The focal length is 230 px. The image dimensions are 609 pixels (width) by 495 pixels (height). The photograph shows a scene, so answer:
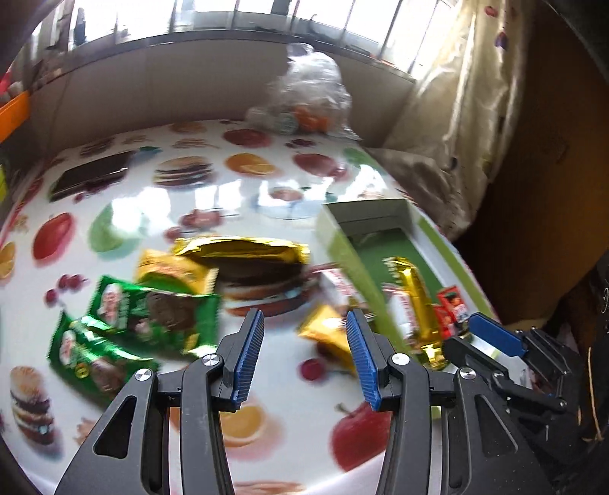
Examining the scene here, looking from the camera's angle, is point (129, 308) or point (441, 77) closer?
point (129, 308)

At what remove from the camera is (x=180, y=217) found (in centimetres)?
24.2

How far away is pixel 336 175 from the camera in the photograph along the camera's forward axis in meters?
0.37

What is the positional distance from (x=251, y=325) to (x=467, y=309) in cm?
25.5

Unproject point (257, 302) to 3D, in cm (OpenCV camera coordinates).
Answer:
(-4.0, 4.1, 20.3)

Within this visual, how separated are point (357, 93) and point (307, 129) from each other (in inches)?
9.99

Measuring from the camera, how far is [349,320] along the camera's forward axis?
0.363 feet

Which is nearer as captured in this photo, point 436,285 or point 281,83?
point 436,285

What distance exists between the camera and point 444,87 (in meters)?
0.49

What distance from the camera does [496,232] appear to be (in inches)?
26.18

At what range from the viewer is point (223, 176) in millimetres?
306

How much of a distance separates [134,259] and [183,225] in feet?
0.22

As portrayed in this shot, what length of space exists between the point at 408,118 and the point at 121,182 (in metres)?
0.76

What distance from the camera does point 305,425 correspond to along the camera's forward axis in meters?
0.14

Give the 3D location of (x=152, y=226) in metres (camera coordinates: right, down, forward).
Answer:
(-0.171, -0.033, 0.224)

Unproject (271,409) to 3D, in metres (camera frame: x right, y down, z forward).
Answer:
(-0.023, 0.116, 0.149)

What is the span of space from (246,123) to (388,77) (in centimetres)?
46.5

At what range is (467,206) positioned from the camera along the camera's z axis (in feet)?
1.84

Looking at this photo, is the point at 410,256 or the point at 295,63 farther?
the point at 295,63

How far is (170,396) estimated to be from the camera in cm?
6.0

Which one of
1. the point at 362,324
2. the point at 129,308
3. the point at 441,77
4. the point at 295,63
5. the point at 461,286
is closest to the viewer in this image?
the point at 362,324

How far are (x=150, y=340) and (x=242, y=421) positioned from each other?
94 mm

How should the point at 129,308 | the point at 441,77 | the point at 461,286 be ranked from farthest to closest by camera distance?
the point at 441,77
the point at 461,286
the point at 129,308
